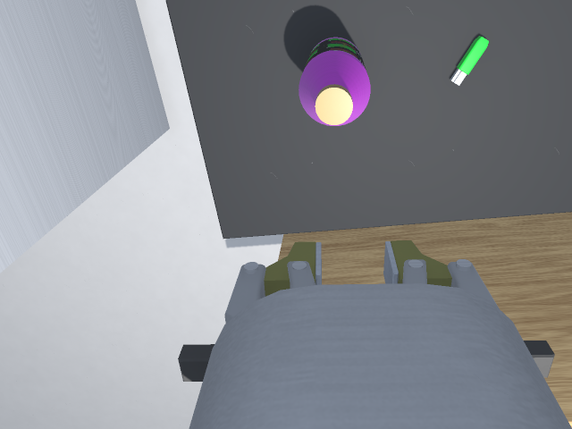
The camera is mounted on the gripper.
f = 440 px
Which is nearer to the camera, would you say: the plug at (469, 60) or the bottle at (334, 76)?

the bottle

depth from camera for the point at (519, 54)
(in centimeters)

49.1 centimeters

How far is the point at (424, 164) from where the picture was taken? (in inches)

22.2 inches

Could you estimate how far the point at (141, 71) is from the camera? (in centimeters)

117.5 centimeters

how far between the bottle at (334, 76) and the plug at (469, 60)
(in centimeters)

21.5 centimeters

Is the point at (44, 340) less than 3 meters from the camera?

yes

